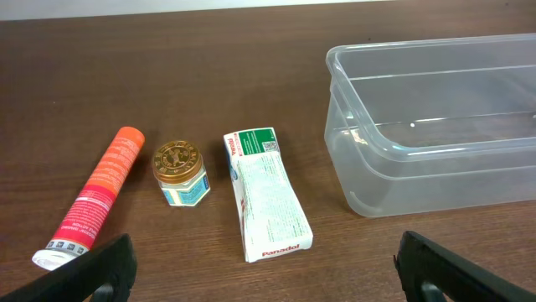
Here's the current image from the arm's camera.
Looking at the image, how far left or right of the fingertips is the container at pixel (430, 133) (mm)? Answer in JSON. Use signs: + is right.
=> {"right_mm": 187}
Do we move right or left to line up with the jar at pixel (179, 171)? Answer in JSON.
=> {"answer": "left"}
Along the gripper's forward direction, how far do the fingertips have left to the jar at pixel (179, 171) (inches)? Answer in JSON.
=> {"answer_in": 4.6}
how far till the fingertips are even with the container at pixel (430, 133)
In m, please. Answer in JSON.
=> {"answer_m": 0.220}
